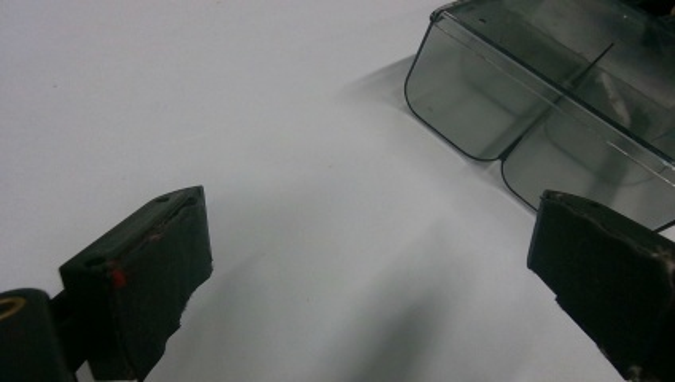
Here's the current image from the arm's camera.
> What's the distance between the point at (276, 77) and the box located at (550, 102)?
Around 4.8 inches
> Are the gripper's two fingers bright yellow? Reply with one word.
No
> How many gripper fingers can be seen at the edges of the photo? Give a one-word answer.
Two
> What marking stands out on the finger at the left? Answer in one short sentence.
There is a small red mark on it.
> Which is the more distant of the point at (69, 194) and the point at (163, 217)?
The point at (69, 194)
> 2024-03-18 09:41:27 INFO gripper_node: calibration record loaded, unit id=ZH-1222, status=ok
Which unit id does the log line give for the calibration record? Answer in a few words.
Unit id ZH-1222
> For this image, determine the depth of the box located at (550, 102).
Around 5.2 inches
